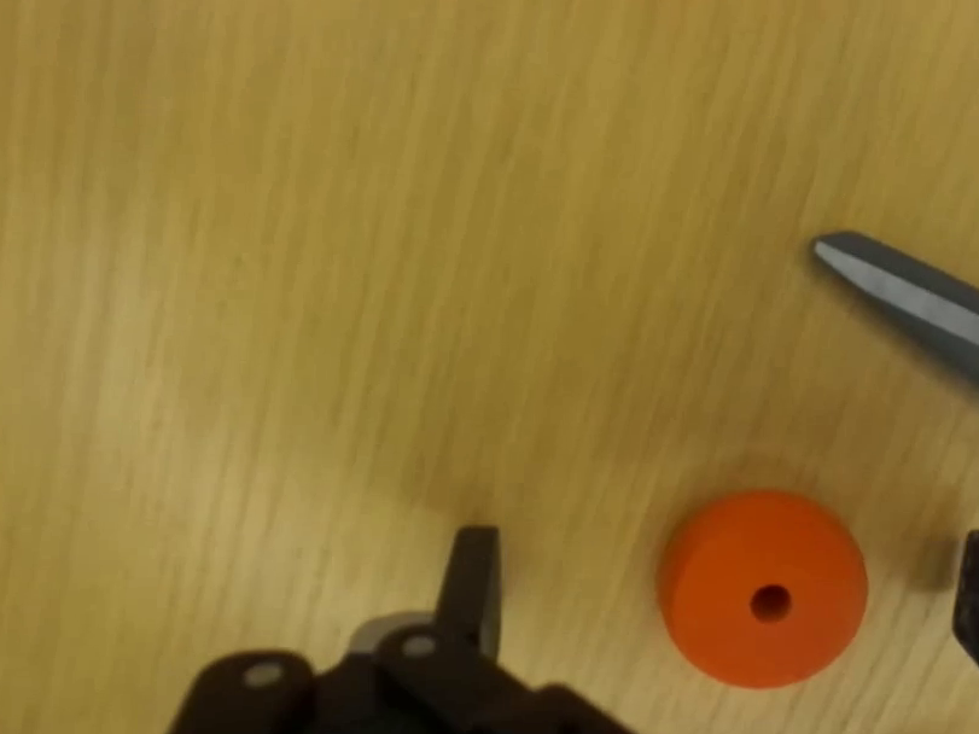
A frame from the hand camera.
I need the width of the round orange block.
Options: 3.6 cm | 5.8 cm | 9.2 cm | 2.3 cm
3.6 cm
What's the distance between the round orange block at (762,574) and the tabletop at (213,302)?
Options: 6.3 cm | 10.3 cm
10.3 cm
